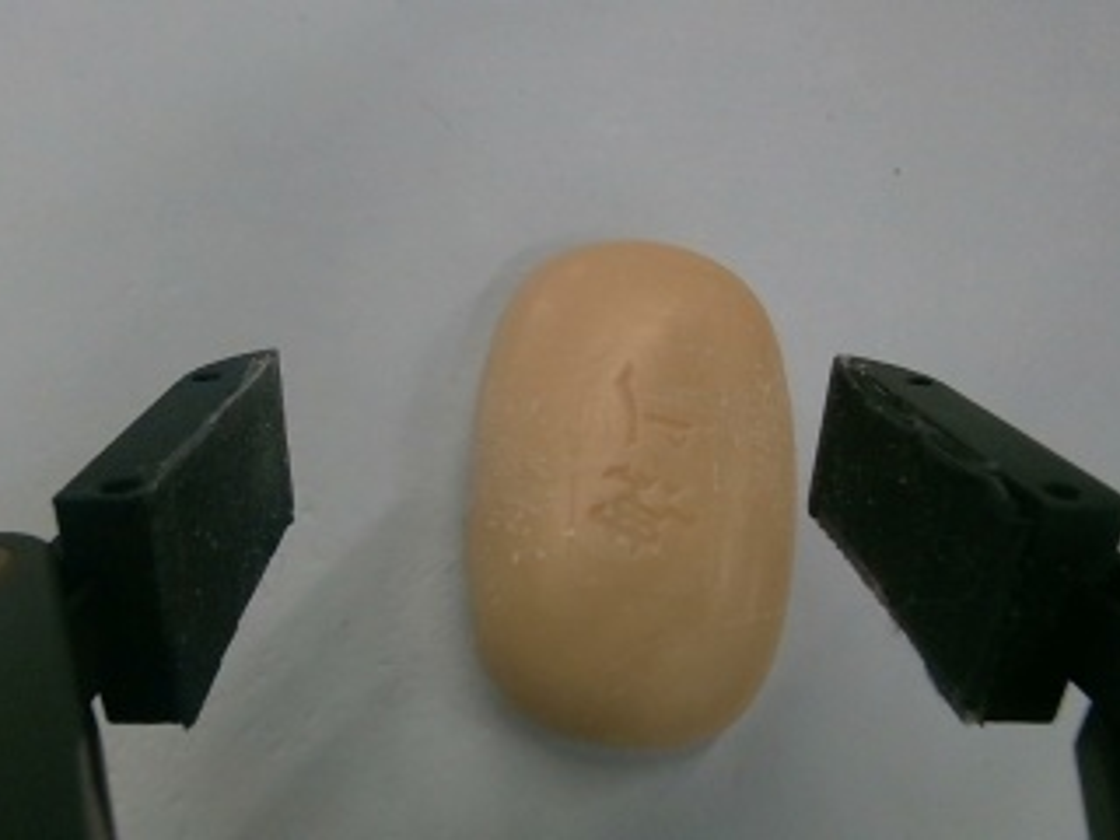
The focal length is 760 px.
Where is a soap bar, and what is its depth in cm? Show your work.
Position in the image: (631, 516)
Endpoints: (631, 243), (631, 743)
Size in the image = 743 − 243 = 500 px
Real size ≈ 9.0 cm
Distance from the camera = focal length × real size / size in the image = 760 × 9.0 / 500 = 13.7 cm
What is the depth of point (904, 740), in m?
0.142
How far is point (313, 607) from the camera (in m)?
0.144
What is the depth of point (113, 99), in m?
0.174
